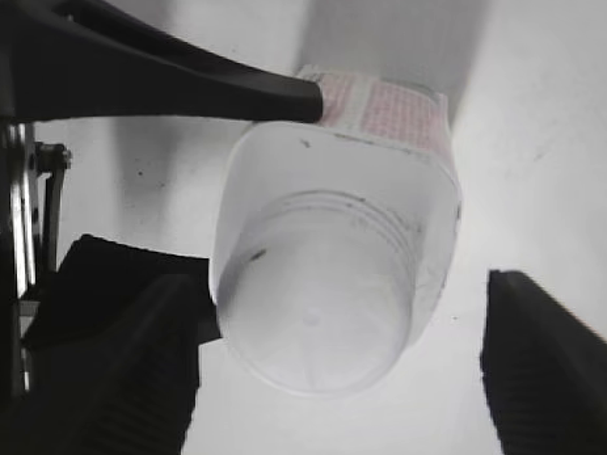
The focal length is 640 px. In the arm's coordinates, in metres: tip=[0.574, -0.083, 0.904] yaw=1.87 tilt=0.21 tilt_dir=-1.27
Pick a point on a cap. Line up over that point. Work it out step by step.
Cap: at (320, 314)
Spot straight below the gripper: (345, 308)
Error right in the picture ≈ -0.005 m
Error up in the picture ≈ -0.002 m
Picture right, in the arm's axes = (cos(yaw), sin(yaw)) = (cos(1.87), sin(1.87)) = (-0.295, 0.956)
Picture up, in the arm's axes = (-sin(yaw), cos(yaw)) = (-0.956, -0.295)
Move = error right * picture right + error up * picture up = -0.005 * (-0.295, 0.956) + (-0.002) * (-0.956, -0.295) = (0.003, -0.004) m
Goal = tip + move = (0.574, -0.083) + (0.003, -0.004) = (0.577, -0.087) m
Length of the move = sqrt(0.003^2 + (-0.004)^2) = 0.005 m
Lined up before the move (within 0.02 m)? 0.005 < 0.02, so yes
